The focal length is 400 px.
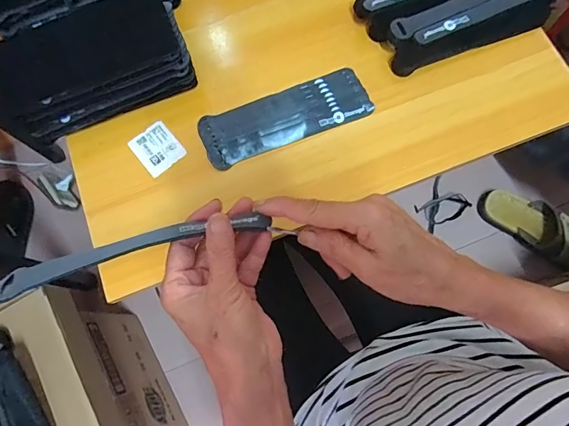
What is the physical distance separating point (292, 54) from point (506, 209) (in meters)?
0.652

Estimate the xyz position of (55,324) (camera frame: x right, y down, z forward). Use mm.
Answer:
(-327, 159, 565)

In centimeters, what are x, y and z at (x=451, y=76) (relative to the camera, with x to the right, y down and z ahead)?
(19.8, -16.3, 47.6)

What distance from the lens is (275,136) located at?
0.464m

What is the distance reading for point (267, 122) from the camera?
467mm

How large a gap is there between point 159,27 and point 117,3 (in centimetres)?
5.5

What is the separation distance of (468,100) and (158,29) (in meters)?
0.380

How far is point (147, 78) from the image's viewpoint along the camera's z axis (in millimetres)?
461

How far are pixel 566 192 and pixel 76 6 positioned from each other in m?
0.960

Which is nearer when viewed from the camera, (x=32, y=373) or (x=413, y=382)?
(x=413, y=382)

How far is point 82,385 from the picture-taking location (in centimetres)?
54.1

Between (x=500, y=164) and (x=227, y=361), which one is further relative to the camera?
(x=500, y=164)

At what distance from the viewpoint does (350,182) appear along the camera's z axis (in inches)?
18.14

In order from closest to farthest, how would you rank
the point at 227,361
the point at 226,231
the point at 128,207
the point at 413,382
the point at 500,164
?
1. the point at 227,361
2. the point at 226,231
3. the point at 413,382
4. the point at 128,207
5. the point at 500,164

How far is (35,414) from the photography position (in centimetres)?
51.0

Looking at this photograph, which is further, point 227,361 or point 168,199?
point 168,199

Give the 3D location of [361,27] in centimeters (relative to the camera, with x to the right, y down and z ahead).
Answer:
(9.7, -23.7, 50.8)

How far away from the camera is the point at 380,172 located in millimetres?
462

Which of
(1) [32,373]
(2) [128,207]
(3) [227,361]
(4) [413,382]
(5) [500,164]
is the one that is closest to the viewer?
(3) [227,361]

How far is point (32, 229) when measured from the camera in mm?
995

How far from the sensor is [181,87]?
48.2 centimetres

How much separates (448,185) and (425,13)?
56.7cm

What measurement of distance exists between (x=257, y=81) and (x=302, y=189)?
166 mm
